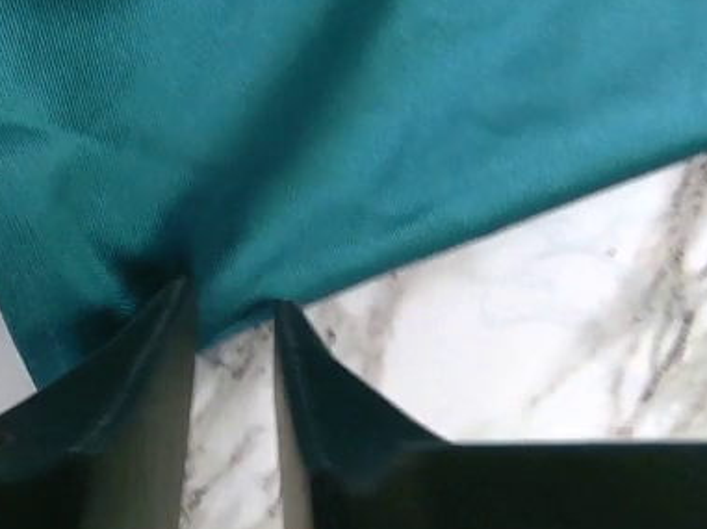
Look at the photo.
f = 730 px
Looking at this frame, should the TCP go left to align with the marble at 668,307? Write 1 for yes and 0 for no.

0

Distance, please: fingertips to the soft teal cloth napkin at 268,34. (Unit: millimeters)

The Euclidean distance from the gripper fingertips to the soft teal cloth napkin at 268,34 is 56 millimeters.

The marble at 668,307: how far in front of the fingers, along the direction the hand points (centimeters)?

The forward distance from the fingertips along the tool axis to the marble at 668,307 is 3.0 centimeters.

